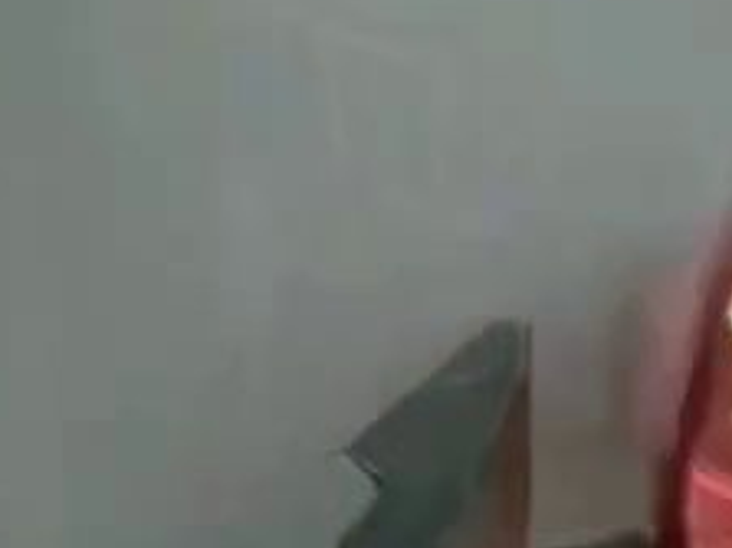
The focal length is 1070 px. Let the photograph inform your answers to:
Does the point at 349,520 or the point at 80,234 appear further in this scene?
the point at 80,234

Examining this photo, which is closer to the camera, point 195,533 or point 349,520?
point 349,520

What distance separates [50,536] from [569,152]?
133 mm

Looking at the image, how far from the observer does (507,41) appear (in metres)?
0.233

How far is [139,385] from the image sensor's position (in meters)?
0.234

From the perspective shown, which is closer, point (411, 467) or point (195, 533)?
point (411, 467)

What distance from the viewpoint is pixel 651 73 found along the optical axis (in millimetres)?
230

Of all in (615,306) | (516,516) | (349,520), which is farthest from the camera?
(615,306)

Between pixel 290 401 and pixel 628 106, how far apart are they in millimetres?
97

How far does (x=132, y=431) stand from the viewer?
23.3 cm

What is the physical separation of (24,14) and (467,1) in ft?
0.318

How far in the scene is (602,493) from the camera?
0.224 meters

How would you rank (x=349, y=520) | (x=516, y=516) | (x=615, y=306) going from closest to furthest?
1. (x=349, y=520)
2. (x=516, y=516)
3. (x=615, y=306)

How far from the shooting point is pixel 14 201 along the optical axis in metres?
0.239

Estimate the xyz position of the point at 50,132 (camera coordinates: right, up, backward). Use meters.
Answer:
(-0.066, 0.031, -0.240)

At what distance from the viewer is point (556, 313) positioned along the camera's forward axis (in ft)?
0.747

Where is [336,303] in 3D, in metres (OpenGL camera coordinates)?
(-0.005, -0.006, -0.232)

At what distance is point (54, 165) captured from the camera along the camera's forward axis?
0.239 m

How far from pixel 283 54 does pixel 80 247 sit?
0.059 meters

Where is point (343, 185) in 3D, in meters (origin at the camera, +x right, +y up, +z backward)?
(-0.004, 0.020, -0.234)

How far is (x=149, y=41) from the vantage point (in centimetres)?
24.0

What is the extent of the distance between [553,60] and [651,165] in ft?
0.106

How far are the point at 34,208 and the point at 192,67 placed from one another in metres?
0.044
